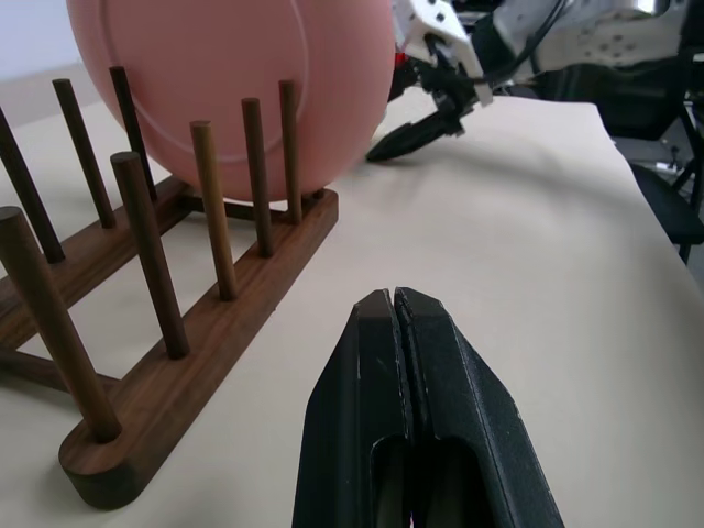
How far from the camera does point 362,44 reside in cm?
20.7

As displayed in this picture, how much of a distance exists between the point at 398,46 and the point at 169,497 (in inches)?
12.02

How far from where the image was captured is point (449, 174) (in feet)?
1.20

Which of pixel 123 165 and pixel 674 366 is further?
pixel 674 366

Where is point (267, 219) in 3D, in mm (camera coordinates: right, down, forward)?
(-42, -23, 215)

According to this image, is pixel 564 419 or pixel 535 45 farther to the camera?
pixel 535 45

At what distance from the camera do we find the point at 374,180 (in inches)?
13.81

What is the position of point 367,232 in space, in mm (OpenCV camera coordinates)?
(10, -21, 284)

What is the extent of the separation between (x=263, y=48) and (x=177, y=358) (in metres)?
0.15

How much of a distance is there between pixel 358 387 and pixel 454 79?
32.0 centimetres

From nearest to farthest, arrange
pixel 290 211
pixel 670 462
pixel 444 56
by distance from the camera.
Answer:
1. pixel 670 462
2. pixel 290 211
3. pixel 444 56

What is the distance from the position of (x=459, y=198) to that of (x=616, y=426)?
0.20 metres

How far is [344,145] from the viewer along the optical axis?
0.794ft

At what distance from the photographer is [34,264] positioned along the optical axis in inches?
3.99

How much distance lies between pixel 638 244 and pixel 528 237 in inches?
2.84

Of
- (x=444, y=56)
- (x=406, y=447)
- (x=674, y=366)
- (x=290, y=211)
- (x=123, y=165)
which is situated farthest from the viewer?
(x=444, y=56)

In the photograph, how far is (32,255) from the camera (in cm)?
10.1

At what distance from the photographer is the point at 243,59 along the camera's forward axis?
0.22 meters

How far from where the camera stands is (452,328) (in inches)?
3.04

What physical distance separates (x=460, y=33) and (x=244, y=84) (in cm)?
17.1

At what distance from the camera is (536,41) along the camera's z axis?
0.32 metres

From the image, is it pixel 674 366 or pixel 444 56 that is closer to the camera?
pixel 674 366

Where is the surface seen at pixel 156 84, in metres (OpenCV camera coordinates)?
(-0.109, -0.102, 0.242)
